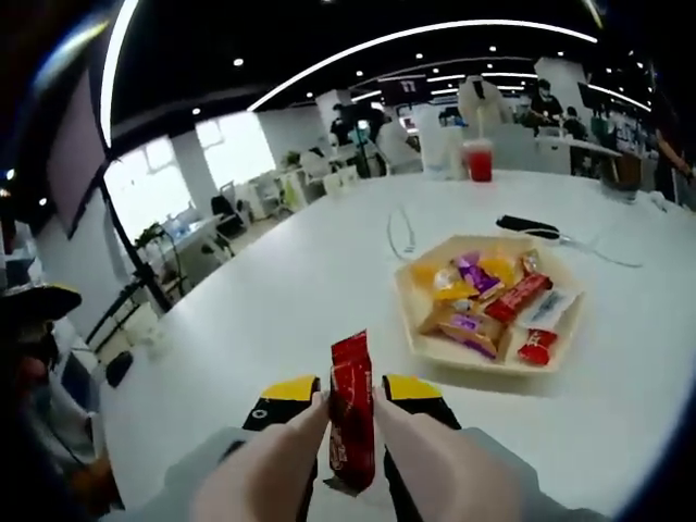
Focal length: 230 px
Input: how far is the point at column 413, row 92 from the red snack packet near column 351, row 419 in real life
[metres] Roughly is fine. Use a full sentence.
Output: The actual distance between the red snack packet near column 351, row 419 and the point at column 413, row 92 is close to 2.9 metres.
Input: how far is the point at column 280, row 184 from the point at column 303, row 204 in real life
[metres] Roughly is fine. Use a full sentence.
Output: The actual distance between the point at column 303, row 204 and the point at column 280, row 184 is close to 0.7 metres.
Input: how far is the point at column 172, row 181 from the point at column 479, row 196 in real life
[metres] Roughly is fine. Use a full sentence.
Output: The actual distance between the point at column 479, row 196 and the point at column 172, row 181 is close to 4.9 metres.
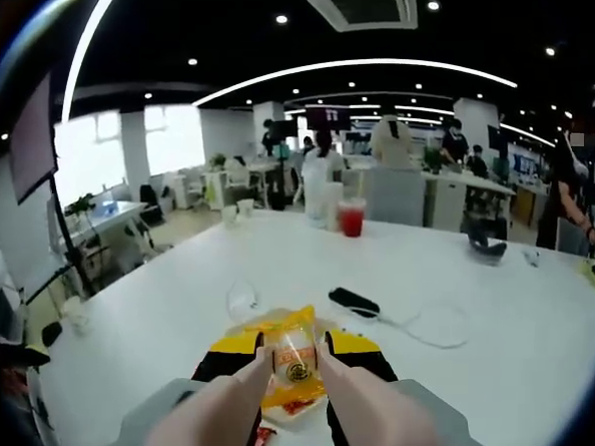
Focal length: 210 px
Input: how far is the point at column 445, row 173 from the yellow snack packet near column 293, row 372 in real life
[metres] Roughly is fine. Use a full sentence.
Output: The actual distance between the yellow snack packet near column 293, row 372 and the point at column 445, row 173 is close to 3.1 metres.
Input: how far is the point at column 281, row 175 from the point at column 427, row 163 in real life
[metres] Roughly is fine. Use a full sentence.
Output: The actual distance between the point at column 427, row 163 and the point at column 281, row 175 is close to 2.6 metres.
Input: how far is the point at column 329, row 276 from the point at column 134, row 106 in real life
[metres] Roughly is fine. Use a full sentence.
Output: The actual distance between the point at column 134, row 106 and the point at column 329, row 276 is close to 5.4 metres.
